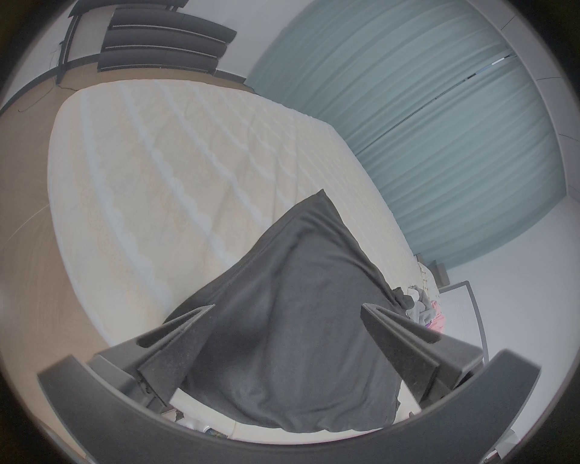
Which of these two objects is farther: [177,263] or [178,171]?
[178,171]

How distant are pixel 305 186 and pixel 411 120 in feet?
4.854

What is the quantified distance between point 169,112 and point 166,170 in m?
0.137

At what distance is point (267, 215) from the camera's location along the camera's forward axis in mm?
230

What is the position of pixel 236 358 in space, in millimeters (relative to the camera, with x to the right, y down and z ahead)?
(-51, 122, 120)

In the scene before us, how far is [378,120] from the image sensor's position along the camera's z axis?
1110 millimetres

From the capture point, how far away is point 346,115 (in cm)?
122.1

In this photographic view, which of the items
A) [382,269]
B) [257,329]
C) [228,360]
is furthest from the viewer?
[382,269]

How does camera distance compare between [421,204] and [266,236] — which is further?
[421,204]

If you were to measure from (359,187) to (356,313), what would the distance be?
617 millimetres

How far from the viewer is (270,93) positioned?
4.717ft

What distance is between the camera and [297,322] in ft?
0.604

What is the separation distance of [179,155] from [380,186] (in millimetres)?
1648

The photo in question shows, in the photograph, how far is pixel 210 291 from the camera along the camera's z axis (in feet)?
0.452

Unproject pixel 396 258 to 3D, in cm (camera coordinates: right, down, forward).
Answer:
(52.3, 13.1, 66.8)

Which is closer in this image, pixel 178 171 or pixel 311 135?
pixel 178 171

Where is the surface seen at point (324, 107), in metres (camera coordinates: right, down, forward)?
(0.346, -1.233, 1.280)

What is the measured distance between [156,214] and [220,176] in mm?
101

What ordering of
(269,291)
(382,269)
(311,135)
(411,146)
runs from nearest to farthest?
(269,291)
(382,269)
(311,135)
(411,146)

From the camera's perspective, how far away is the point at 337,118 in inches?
50.40

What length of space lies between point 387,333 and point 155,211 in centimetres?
21.0

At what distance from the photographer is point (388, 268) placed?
52.3cm

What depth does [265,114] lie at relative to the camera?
0.395 meters
